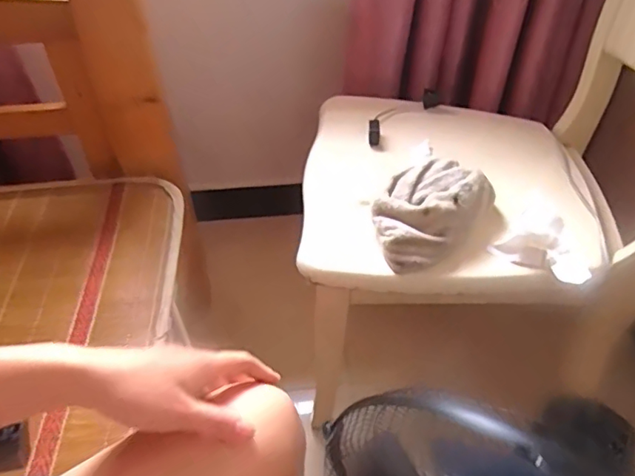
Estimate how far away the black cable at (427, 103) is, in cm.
86.5
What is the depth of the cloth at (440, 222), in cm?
67.5
